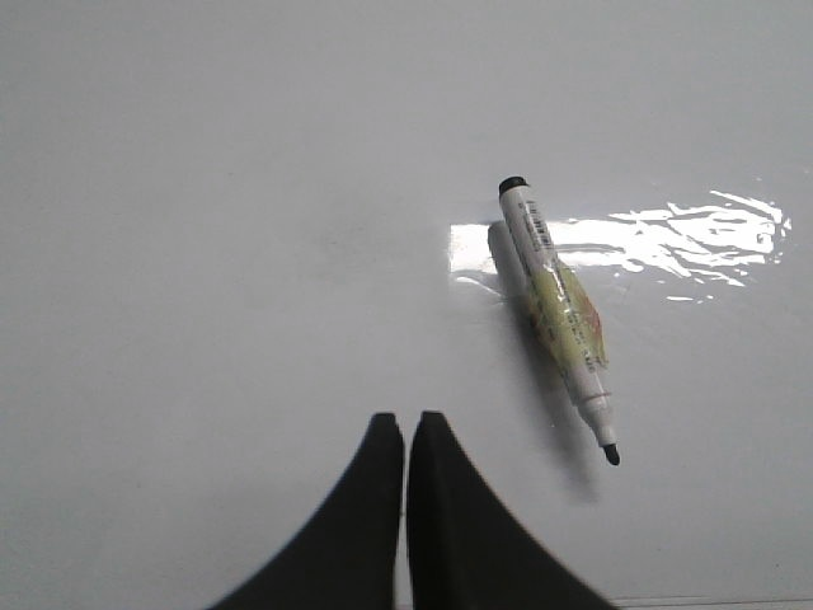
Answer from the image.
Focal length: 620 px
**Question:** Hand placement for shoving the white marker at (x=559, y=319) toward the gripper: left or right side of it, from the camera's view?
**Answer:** right

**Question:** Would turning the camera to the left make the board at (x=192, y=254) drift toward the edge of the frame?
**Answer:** no

